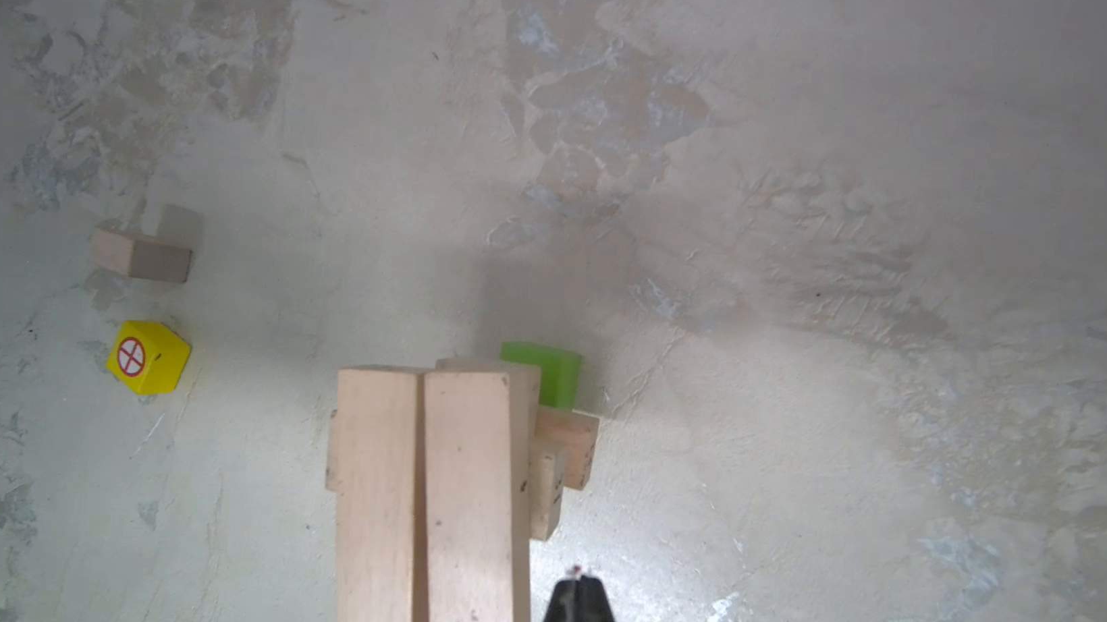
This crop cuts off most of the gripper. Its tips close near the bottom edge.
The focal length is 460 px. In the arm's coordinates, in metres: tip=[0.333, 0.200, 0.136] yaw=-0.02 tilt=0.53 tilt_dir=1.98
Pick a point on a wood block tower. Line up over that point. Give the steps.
Wood block tower: at (429, 514)
Going straight down, the gripper lands at: (635, 471)
Error right in the image ≈ -0.044 m
Error up in the image ≈ 0.010 m (measured in the arm's xy plane; from this camera angle, the point appears below the landing spot)
Image right, in the arm's axes = (cos(yaw), sin(yaw)) = (cos(-0.02), sin(-0.02)) = (1.000, -0.020)
Image up, in the arm's axes = (-sin(yaw), cos(yaw)) = (0.020, 1.000)
Move = error right × image right + error up × image up = -0.044 × (1.000, -0.020) + 0.010 × (0.020, 1.000) = (-0.044, 0.011) m
Target = tip + move = (0.333, 0.200) + (-0.044, 0.011) = (0.289, 0.211) m
Distance to move = √((-0.044)² + 0.011²) = 0.045 m
Lined up to begin with (within 0.02 m)? 0.045 ≥ 0.02, so no
